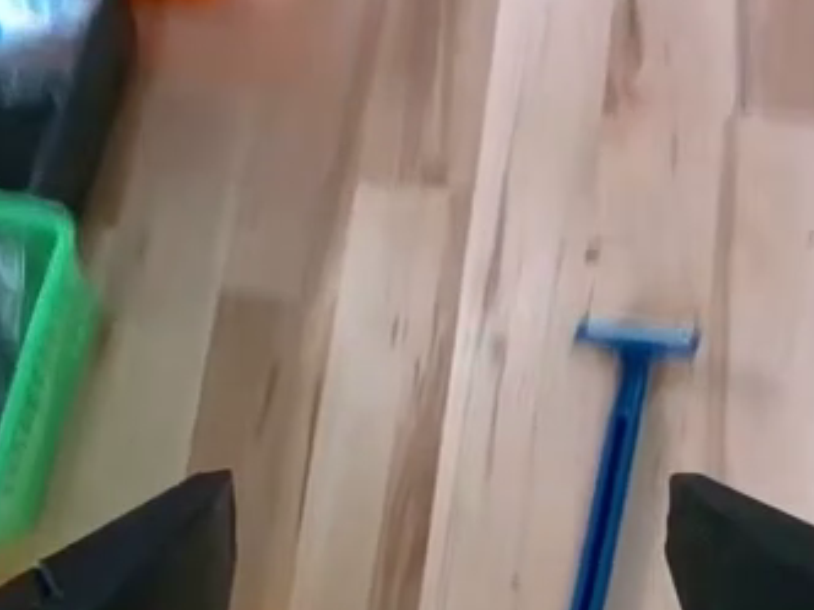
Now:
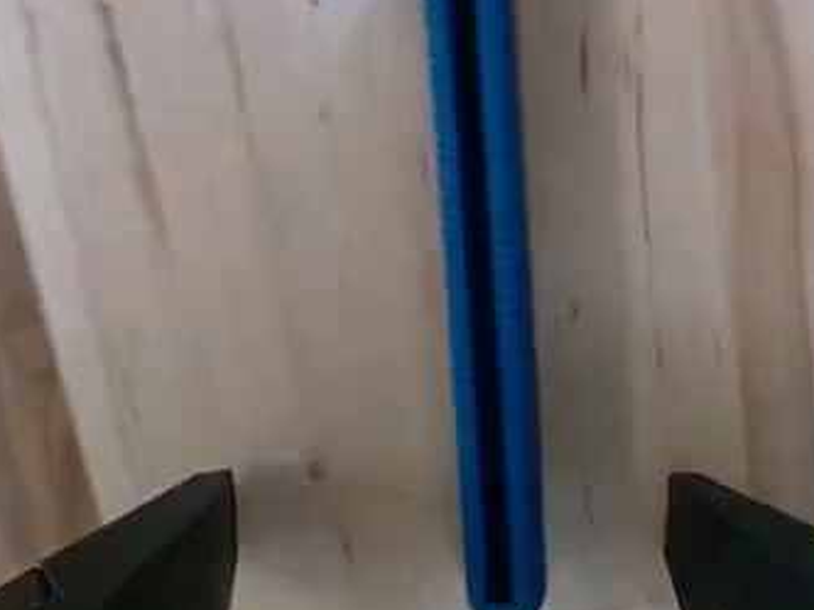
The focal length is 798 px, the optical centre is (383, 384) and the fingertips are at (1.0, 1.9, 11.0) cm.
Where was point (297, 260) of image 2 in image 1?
[535, 484]
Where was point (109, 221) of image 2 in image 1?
[470, 472]
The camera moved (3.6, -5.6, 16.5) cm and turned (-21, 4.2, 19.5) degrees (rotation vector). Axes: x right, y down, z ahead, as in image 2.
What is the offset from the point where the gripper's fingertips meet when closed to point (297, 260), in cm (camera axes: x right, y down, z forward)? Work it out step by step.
Same point in image 1: (535, 484)
Lens distortion: small
With the camera's turn undone = (535, 484) rotated by (21, -4.2, -19.5) degrees = (454, 145)
Parallax in x = 454 - 297 = 157 px
Pixels from centre = 454 - 383 = 71 px
Depth = (focal length · move right - pixels from centre · move ahead) / parallax = (798 · 3.6 - 71 · 16.5) / 157 = (2872.8 - 1171.5) / 157 = 1701.3 / 157 = 10.8 cm
Right of the camera = (x - centre x) · depth / focal length = (297 - 383) · 10.8 / 798 = -1.2 cm
Down from the camera = (y - centre y) · depth / focal length = (260 - 384) · 10.8 / 798 = -1.7 cm
Offset = (right, down, depth) - fingertips = (-1.2, -1.7, 10.8) - (1.0, 1.9, 11.0) = (-2.2, -3.6, -0.2) cm
Between the fingers? no
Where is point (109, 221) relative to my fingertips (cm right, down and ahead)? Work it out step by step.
Same point in image 1: (470, 472)
Lens distortion: small
With the camera's turn undone = (470, 472) rotated by (21, -4.2, -19.5) degrees = (388, 155)
Parallax in x = 388 - 109 = 279 px
Pixels from centre = 388 - 383 = 5 px
Depth = (focal length · move right - pixels from centre · move ahead) / parallax = (798 · 3.6 - 5 · 16.5) / 279 = (2872.8 - 82.5) / 279 = 2790.3 / 279 = 10.0 cm
Right of the camera = (x - centre x) · depth / focal length = (109 - 383) · 10.0 / 798 = -3.4 cm
Down from the camera = (y - centre y) · depth / focal length = (221 - 384) · 10.0 / 798 = -2.0 cm
Offset = (right, down, depth) - fingertips = (-3.4, -2.0, 10.0) - (1.0, 1.9, 11.0) = (-4.4, -3.9, -1.0) cm
Between the fingers? no
